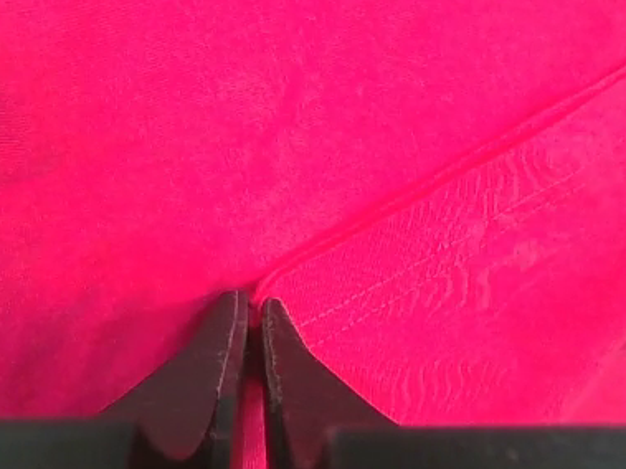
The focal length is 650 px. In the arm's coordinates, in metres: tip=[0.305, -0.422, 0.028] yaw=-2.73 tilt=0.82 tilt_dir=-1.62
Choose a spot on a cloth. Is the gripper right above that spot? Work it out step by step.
Cloth: at (446, 94)
Where the gripper would land: (250, 312)
Offset right in the picture ≈ 0.052 m
Offset up in the picture ≈ 0.051 m
Picture right, in the arm's axes = (cos(yaw), sin(yaw)) = (cos(-2.73), sin(-2.73)) = (-0.916, -0.400)
Picture up, in the arm's axes = (-sin(yaw), cos(yaw)) = (0.400, -0.916)
Move = offset right × picture right + offset up × picture up = 0.052 × (-0.916, -0.400) + 0.051 × (0.400, -0.916) = (-0.027, -0.068) m
Goal = tip + move = (0.305, -0.422) + (-0.027, -0.068) = (0.278, -0.490) m
Distance to move = √((-0.027)² + (-0.068)²) = 0.073 m
Lined up (within 0.02 m)? 0.073 ≥ 0.02, so no
